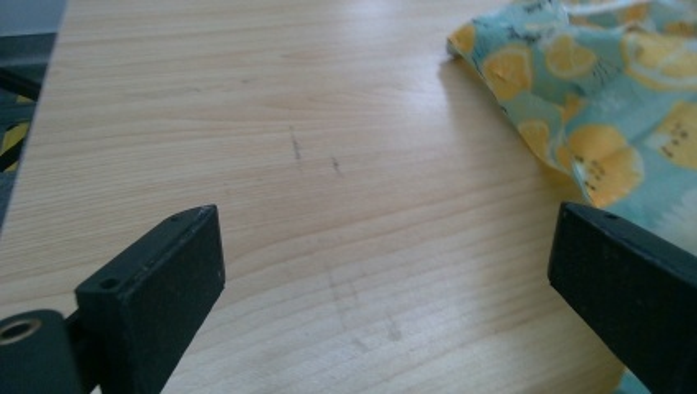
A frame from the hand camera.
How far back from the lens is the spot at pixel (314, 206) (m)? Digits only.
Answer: 0.194
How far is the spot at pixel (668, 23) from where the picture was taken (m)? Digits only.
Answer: 0.202
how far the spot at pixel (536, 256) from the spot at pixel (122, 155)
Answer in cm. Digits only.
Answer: 23.6
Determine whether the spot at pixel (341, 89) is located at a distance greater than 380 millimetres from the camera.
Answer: no
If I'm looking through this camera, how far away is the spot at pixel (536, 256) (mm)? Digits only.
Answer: 185
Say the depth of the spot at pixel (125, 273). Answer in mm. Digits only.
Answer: 61
